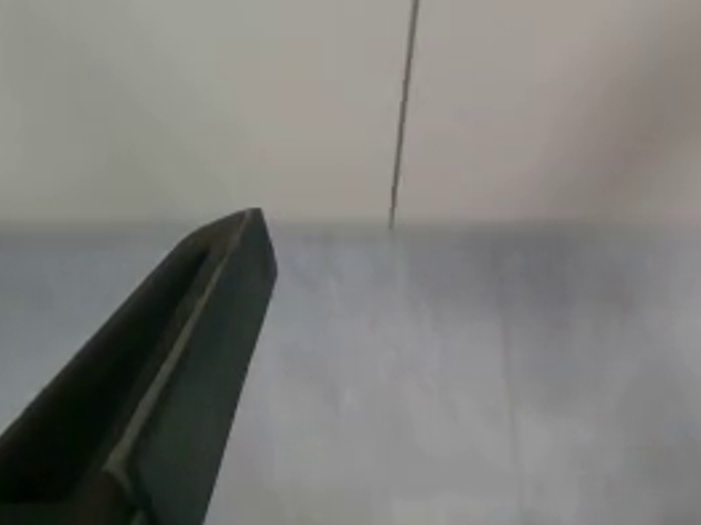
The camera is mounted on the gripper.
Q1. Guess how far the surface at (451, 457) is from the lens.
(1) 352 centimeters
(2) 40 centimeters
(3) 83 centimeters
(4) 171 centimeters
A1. 3

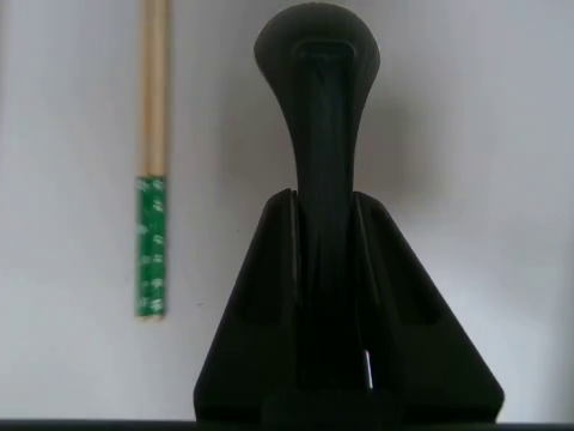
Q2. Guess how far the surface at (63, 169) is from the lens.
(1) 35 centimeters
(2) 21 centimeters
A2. 2

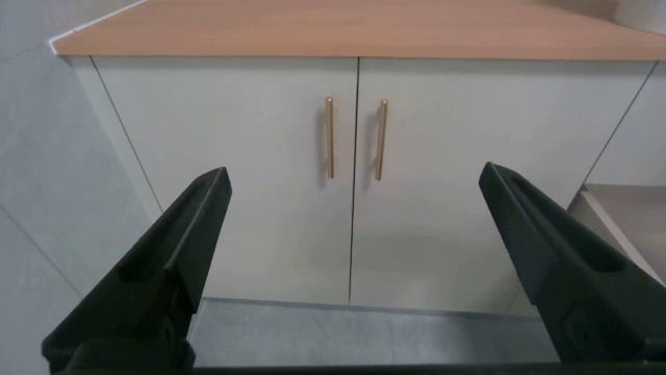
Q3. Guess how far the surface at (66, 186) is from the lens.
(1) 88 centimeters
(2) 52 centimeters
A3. 2

